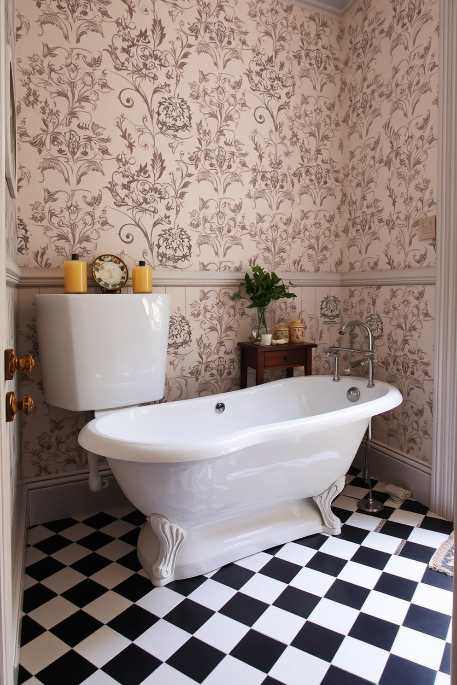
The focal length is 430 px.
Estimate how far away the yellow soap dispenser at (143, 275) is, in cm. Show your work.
Edge pixels: (141, 260), (142, 293)
Real size ≈ 14.7 cm
Size in the image = √((142 - 141)² + (293 - 260)²) = 33 px
Distance = focal length × real size / size in the image = 430 × 14.7 / 33 = 191.5 cm
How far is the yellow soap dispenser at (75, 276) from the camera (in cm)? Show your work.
Edge pixels: (74, 253), (76, 293)
Real size ≈ 16.6 cm
Size in the image = √((76 - 74)² + (293 - 253)²) = 40 px
Distance = focal length × real size / size in the image = 430 × 16.6 / 40 = 178.5 cm
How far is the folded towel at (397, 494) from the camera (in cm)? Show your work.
Edge pixels: (384, 487), (410, 498)
Real size ≈ 13.8 cm
Size in the image = √((410 - 384)² + (498 - 487)²) = 28 px
Distance = focal length × real size / size in the image = 430 × 13.8 / 28 = 211.9 cm
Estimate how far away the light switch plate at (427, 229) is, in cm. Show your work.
Edge pixels: (427, 217), (427, 240)
Real size ≈ 10.9 cm
Size in the image = 240 - 217 = 23 px
Distance = focal length × real size / size in the image = 430 × 10.9 / 23 = 203.8 cm
